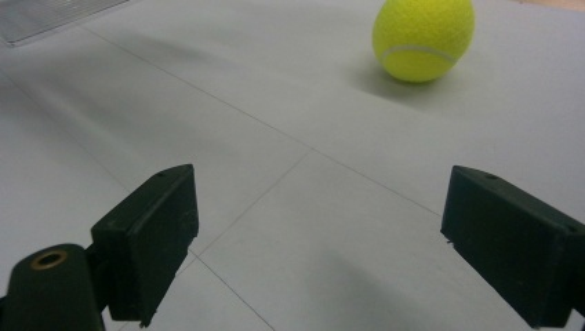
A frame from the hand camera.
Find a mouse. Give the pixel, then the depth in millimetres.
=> This photo doesn't show any mouse.
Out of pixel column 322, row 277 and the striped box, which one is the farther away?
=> The camera can't see the striped box from here.
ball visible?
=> Yep
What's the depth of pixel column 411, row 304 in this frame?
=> ~129 millimeters
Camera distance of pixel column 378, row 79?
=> ~238 millimeters
